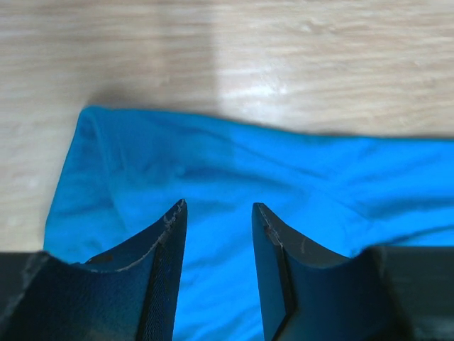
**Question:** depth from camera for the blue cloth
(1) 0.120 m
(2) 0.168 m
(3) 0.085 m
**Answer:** 2

